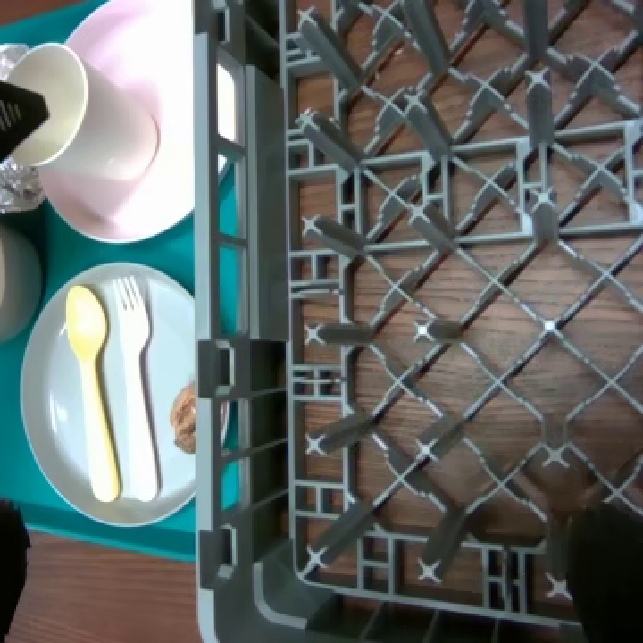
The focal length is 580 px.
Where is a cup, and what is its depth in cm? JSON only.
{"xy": [95, 140], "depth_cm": 36.4}
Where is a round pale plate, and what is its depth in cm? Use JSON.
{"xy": [52, 413], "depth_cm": 45.4}
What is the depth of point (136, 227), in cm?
42.2
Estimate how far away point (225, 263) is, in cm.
39.9
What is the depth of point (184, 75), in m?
0.419
